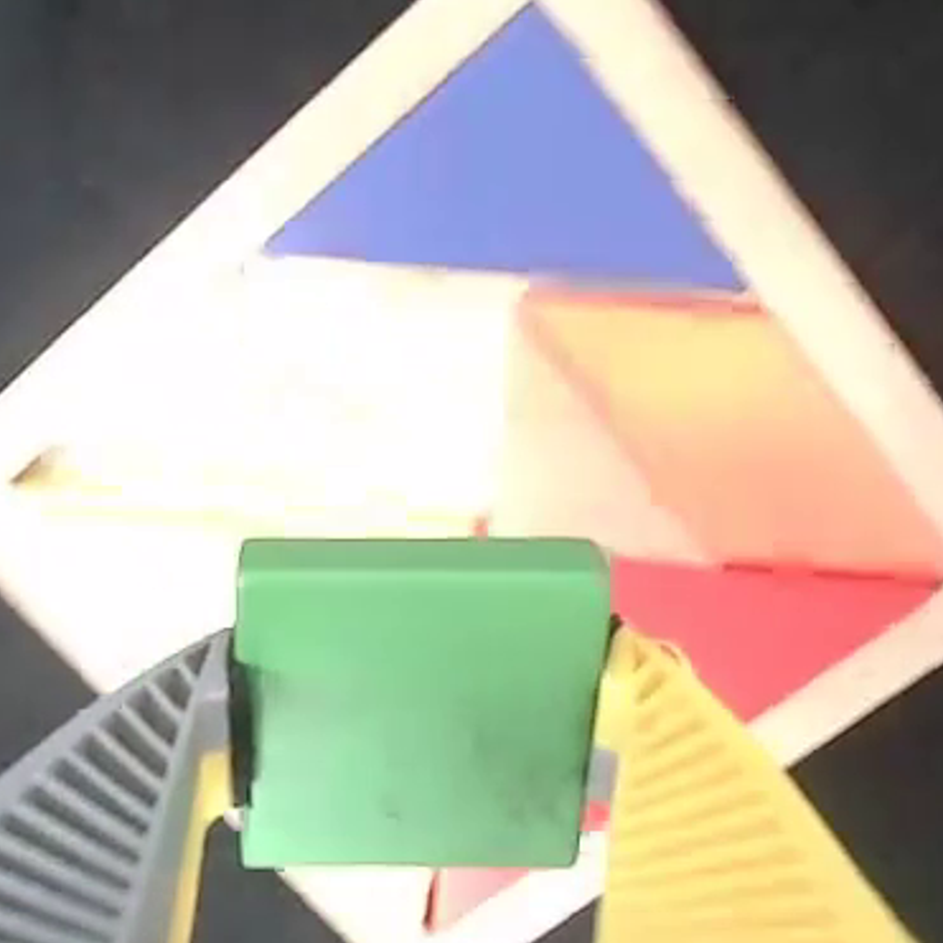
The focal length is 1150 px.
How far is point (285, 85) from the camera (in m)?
0.157
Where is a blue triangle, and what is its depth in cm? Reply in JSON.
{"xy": [514, 174], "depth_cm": 15.4}
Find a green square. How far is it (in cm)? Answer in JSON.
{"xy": [420, 672], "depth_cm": 12.1}
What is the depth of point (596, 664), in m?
0.121
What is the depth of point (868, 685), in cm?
17.4
